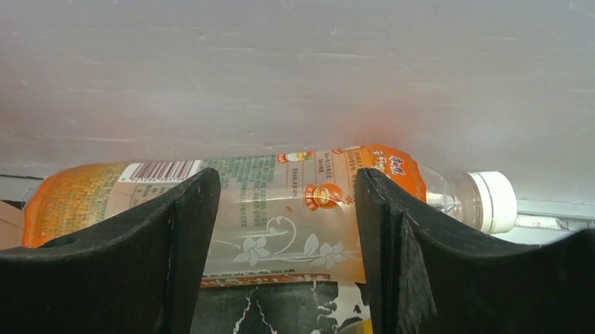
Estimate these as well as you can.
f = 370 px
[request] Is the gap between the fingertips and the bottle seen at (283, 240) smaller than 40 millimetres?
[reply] yes
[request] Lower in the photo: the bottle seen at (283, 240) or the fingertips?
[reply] the bottle seen at (283, 240)
